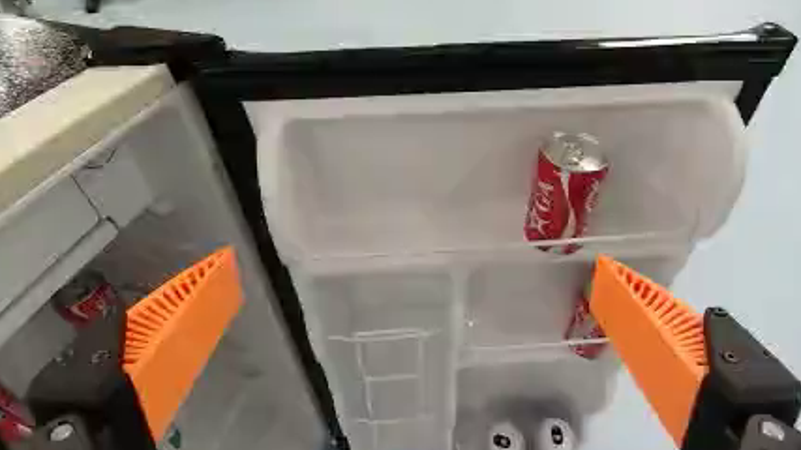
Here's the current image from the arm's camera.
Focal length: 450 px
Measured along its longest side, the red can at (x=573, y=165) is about 9.4 cm.
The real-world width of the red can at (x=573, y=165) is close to 5.1 cm.
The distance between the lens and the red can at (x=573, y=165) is 35.9 cm.
